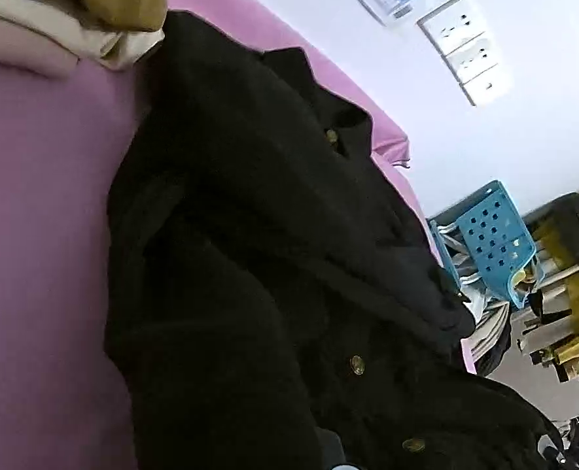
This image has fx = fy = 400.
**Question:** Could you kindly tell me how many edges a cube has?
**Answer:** A cube has twelve edges.

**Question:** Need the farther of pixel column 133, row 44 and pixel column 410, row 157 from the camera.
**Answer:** pixel column 410, row 157

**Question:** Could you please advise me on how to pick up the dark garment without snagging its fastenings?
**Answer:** Grip the fabric, away from the buttons.

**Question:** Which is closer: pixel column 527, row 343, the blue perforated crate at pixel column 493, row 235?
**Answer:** blue perforated crate at pixel column 493, row 235

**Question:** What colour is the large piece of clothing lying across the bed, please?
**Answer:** The large piece of clothing is black.

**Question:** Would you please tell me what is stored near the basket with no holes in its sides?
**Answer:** The basket actually does have holes.

